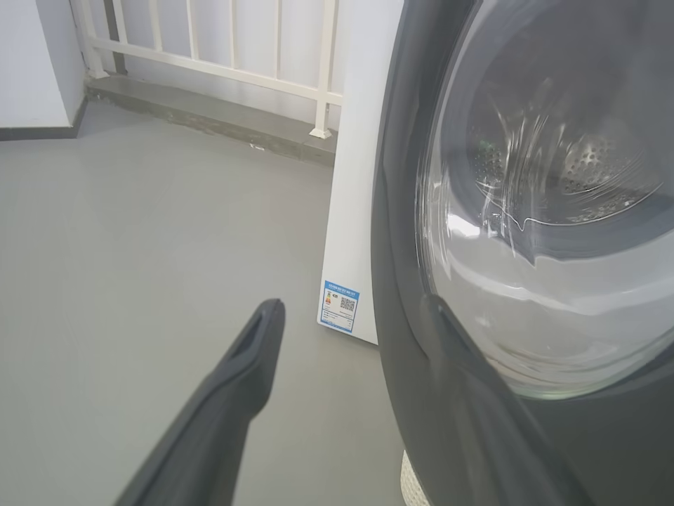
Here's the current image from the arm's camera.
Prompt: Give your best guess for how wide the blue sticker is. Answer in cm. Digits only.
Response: 6.3

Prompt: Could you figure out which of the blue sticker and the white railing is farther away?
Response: white railing

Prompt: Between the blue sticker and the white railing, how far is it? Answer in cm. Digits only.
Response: 110.8

